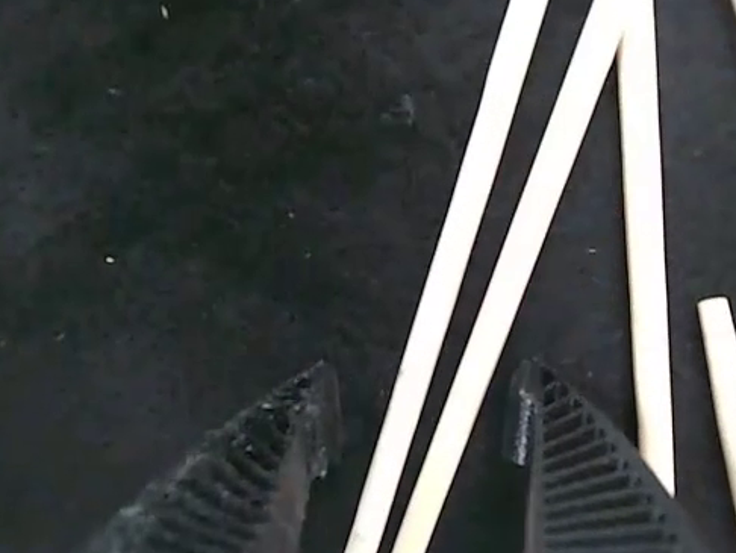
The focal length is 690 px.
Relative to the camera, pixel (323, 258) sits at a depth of thirteen centimetres.
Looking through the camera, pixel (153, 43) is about twelve centimetres away.
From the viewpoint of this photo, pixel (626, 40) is twelve centimetres away.
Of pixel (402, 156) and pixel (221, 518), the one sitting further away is pixel (402, 156).
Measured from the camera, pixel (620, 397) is thirteen centimetres away.
